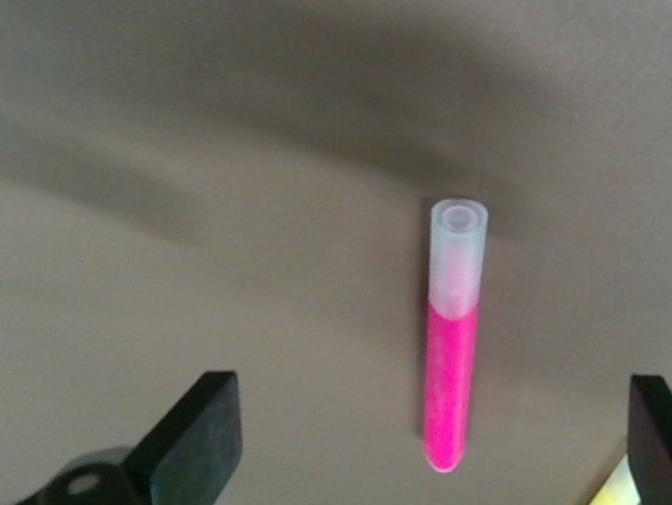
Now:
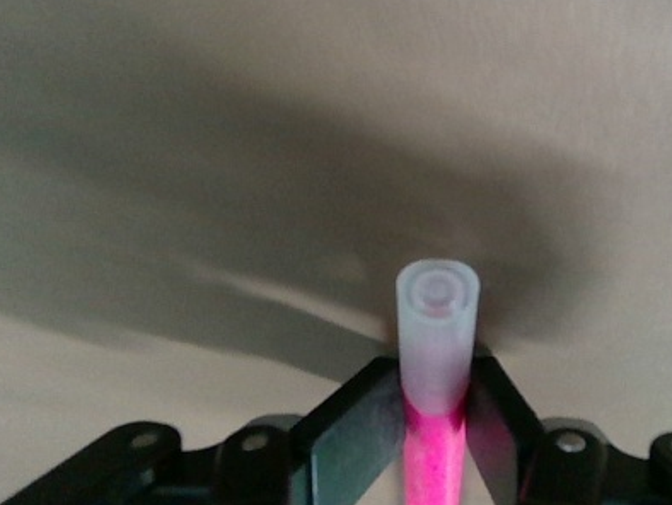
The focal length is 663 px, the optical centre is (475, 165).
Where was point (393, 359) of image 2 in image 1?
[428, 269]
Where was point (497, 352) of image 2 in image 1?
[506, 258]
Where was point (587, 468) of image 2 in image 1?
on the gripper
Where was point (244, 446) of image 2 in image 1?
on the gripper
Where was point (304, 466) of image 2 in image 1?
on the gripper
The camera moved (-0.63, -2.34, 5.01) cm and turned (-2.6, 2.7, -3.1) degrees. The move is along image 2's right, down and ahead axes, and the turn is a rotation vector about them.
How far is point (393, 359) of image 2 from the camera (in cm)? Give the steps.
Same point in image 1: (428, 269)
Lens distortion: small
Corrected for the turn = (428, 269) rotated by (2.6, -2.7, 3.1) degrees = (392, 235)
Parallax in y = 235 - 359 = -124 px
Pixels from centre = 235 - 165 = 70 px
Depth = (focal length × move down - pixels from centre × move ahead) / parallax = (663 × (-2.34) - 70 × 5.01) / (-124) = (-1551.42 - 350.7) / (-124) = -1902.12 / (-124) = 15.3 cm
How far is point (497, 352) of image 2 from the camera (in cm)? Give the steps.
Same point in image 1: (506, 258)
Lens distortion: small
Corrected for the turn = (506, 258) rotated by (2.6, -2.7, 3.1) degrees = (470, 228)
Parallax in y = 228 - 352 = -124 px
Pixels from centre = 228 - 165 = 63 px
Depth = (focal length × move down - pixels from centre × move ahead) / parallax = (663 × (-2.34) - 63 × 5.01) / (-124) = (-1551.42 - 315.63) / (-124) = -1867.05 / (-124) = 15.1 cm
